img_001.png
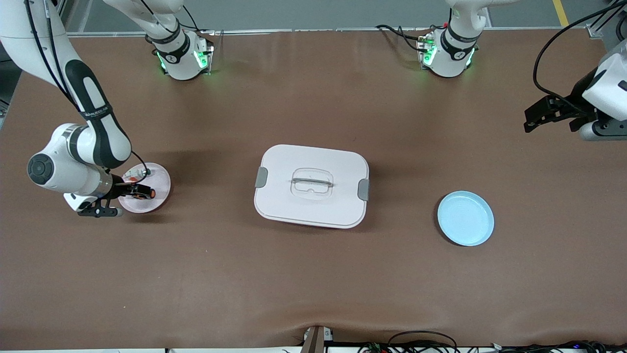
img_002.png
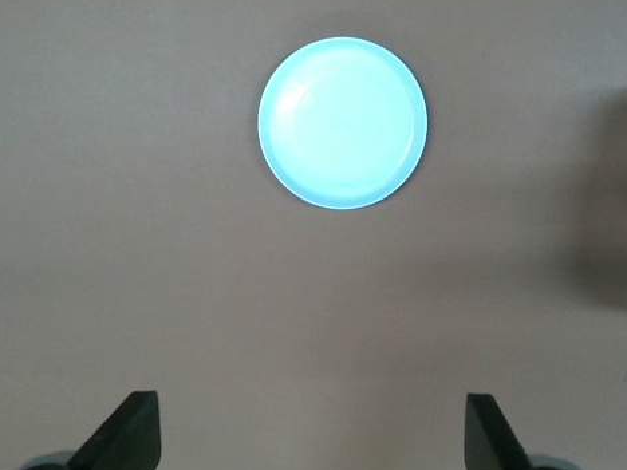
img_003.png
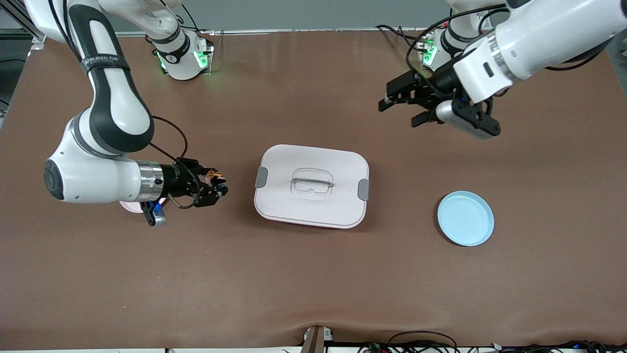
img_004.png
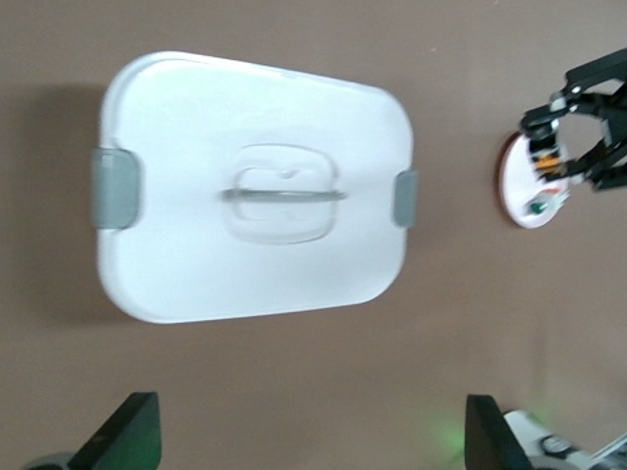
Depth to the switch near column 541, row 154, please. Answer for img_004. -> Around 541 millimetres.
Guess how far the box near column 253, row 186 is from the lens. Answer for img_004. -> It's roughly 495 millimetres from the lens.
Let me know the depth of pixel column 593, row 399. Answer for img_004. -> Around 1166 millimetres.
